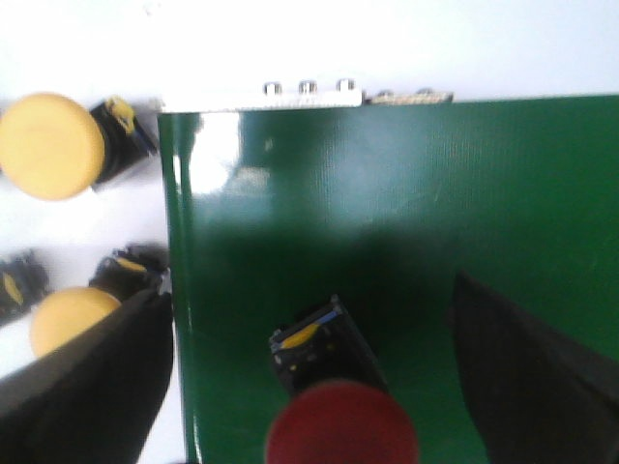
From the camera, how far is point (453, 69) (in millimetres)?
242

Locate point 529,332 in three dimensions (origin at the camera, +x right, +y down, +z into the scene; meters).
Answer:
(0.040, 0.022, 0.087)

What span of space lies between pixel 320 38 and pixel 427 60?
2.18 inches

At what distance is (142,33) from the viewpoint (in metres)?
0.24

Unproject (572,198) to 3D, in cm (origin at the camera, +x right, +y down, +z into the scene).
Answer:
(10.1, -0.5, 18.4)

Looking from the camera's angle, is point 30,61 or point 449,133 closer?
point 449,133

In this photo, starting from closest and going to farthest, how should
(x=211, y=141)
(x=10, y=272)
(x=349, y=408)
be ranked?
1. (x=349, y=408)
2. (x=211, y=141)
3. (x=10, y=272)

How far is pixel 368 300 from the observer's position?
0.19 metres

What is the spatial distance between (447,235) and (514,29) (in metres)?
0.12

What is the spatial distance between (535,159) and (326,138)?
80mm

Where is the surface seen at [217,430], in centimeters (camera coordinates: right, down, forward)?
(-3.8, 9.0, 19.5)

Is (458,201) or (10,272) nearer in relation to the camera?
(458,201)

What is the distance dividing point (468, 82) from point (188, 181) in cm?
15.1

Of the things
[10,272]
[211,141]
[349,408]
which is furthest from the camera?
[10,272]

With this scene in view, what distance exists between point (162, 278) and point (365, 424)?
147 mm

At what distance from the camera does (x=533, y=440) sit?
8.1 cm

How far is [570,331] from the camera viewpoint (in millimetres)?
192

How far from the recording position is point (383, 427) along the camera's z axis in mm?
123

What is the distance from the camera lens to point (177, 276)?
189mm

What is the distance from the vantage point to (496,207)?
184 millimetres

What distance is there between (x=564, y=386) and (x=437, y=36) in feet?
0.67

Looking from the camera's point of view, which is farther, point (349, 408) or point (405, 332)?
point (405, 332)

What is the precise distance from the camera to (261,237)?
0.18 m
